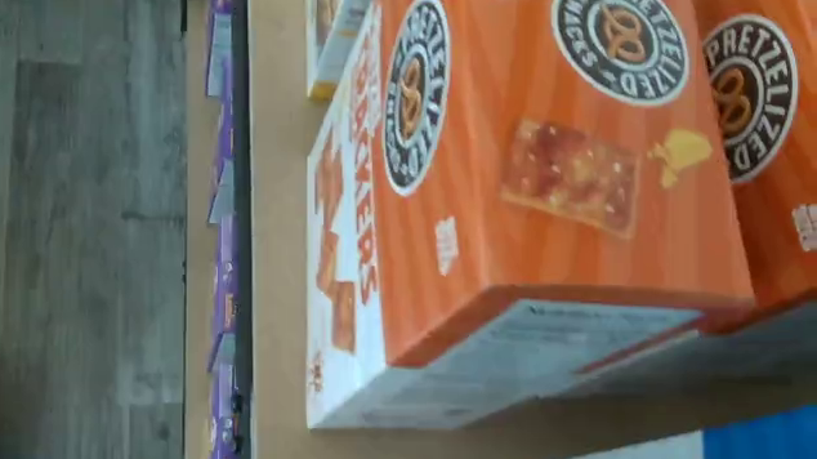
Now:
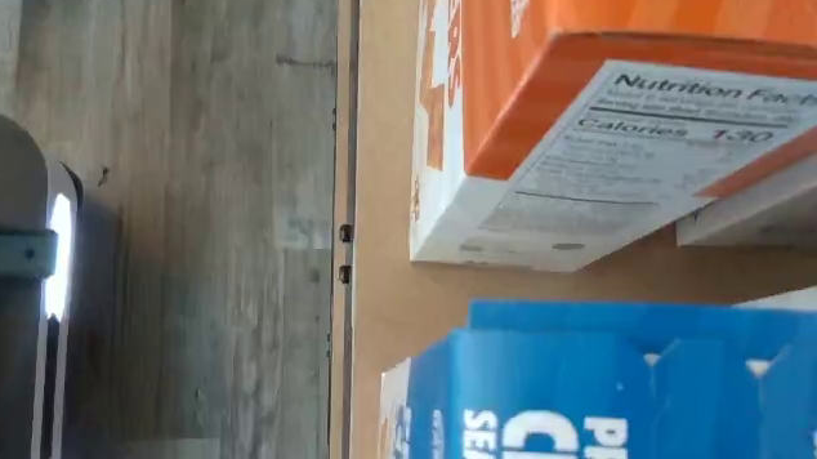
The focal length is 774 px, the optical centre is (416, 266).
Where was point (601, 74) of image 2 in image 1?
[514, 307]
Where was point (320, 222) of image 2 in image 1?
[169, 375]
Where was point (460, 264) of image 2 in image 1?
[356, 429]
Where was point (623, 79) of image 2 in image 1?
[529, 309]
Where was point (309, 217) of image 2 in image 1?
[158, 370]
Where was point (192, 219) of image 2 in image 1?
[27, 380]
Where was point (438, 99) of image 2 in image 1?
[346, 293]
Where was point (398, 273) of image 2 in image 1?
[297, 442]
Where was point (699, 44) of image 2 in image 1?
[584, 290]
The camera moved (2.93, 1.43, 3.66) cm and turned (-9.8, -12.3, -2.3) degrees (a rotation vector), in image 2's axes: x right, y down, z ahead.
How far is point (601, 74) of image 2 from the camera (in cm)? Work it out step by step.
Same point in image 1: (514, 307)
Lens distortion: small
Corrected for the turn = (514, 307) rotated by (9.8, 12.3, 2.3) degrees = (693, 180)
Disparity in y = 180 − 74 = 106 px
Pixels from centre = 180 − 266 = -86 px
Depth = (focal length × move down − pixels from centre × move ahead) ÷ disparity = (774 × 1.43 − (-86) × 3.66) ÷ 106 = (1106.82 − (-314.76)) ÷ 106 = 1421.58 ÷ 106 = 13.4 cm
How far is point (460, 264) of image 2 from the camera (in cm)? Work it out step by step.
Same point in image 1: (356, 429)
Lens distortion: small
Corrected for the turn = (356, 429) rotated by (9.8, 12.3, 2.3) degrees = (519, 295)
Disparity in x = 519 − 460 = 59 px
Pixels from centre = 519 − 416 = 103 px
Depth = (focal length × move right − pixels from centre × move ahead) ÷ disparity = (774 × 2.93 − 103 × 3.66) ÷ 59 = (2267.82 − 376.98) ÷ 59 = 1890.84 ÷ 59 = 32.0 cm
